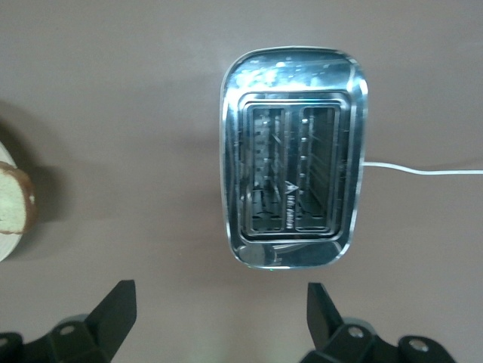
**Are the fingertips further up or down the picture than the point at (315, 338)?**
up

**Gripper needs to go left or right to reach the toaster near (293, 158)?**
right

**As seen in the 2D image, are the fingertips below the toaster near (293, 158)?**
yes

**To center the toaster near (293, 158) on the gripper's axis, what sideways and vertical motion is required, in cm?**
right by 6.7 and up by 6.8

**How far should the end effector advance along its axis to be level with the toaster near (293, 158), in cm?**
16.3

